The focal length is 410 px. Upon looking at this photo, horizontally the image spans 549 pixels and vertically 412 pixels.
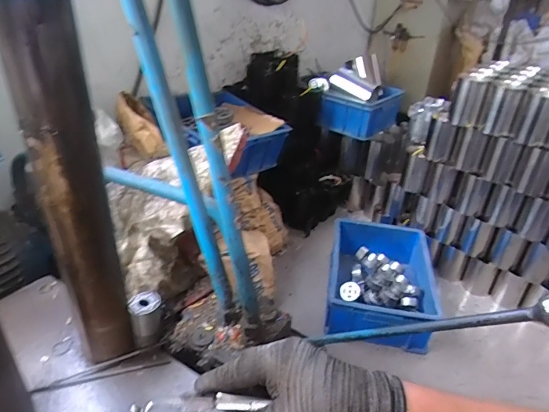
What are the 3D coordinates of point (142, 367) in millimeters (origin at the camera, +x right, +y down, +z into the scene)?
(-166, 204, 530)

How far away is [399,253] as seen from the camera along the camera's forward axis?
4.654 feet

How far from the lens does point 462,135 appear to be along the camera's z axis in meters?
1.214

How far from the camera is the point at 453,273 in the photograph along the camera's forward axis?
4.576 feet

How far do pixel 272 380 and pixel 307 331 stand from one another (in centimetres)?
83.3

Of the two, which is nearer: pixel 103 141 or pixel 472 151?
pixel 103 141

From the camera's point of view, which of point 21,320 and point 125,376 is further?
point 21,320

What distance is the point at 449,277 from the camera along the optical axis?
141.7cm

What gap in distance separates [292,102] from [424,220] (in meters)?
0.626

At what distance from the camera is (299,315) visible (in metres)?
1.209

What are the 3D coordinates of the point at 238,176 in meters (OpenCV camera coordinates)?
(-0.105, -0.088, 1.230)

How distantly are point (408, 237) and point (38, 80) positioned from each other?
1.234 m

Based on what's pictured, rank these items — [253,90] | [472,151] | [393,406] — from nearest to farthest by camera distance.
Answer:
[393,406] → [472,151] → [253,90]

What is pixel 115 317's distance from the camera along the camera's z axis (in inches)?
20.22

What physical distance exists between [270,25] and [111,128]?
933mm

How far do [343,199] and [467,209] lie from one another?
49.9cm

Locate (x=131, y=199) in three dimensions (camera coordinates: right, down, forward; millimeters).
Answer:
(-274, -12, 806)

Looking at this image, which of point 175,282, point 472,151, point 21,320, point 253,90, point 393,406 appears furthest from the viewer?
point 253,90

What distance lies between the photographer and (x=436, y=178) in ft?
4.306

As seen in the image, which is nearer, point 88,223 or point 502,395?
point 88,223

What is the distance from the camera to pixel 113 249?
486 millimetres

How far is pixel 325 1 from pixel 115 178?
1.581 meters

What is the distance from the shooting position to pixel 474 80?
119.4cm
